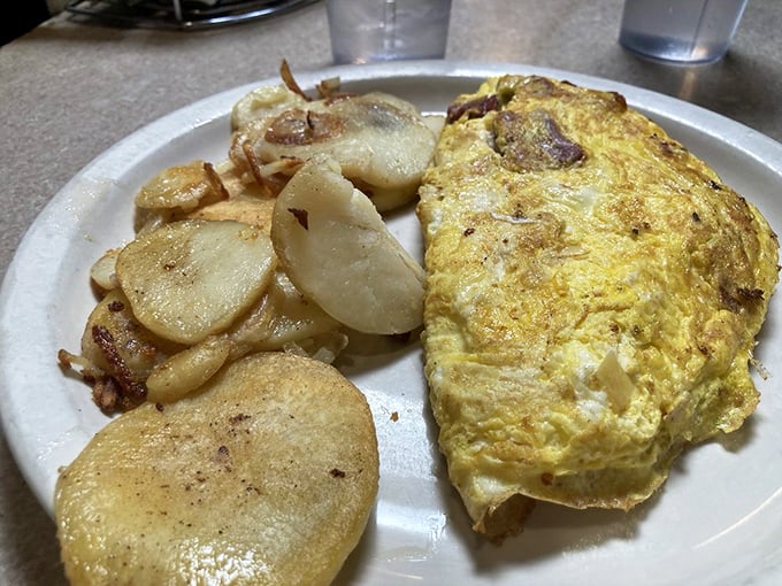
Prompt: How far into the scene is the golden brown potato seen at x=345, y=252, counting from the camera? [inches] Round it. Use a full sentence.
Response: The distance from the camera to the golden brown potato seen at x=345, y=252 is 14 inches.

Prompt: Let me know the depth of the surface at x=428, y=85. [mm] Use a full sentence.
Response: From where the picture was taken, the surface at x=428, y=85 is about 480 millimeters away.

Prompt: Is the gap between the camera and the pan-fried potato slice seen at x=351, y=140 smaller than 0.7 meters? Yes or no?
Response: yes

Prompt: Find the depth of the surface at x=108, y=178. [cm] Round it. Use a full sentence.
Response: The camera sees the surface at x=108, y=178 at a depth of 41 centimeters.

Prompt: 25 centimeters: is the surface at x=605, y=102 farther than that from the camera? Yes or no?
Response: yes

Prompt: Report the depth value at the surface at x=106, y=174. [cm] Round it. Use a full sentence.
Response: The range from the camera to the surface at x=106, y=174 is 41 centimeters.

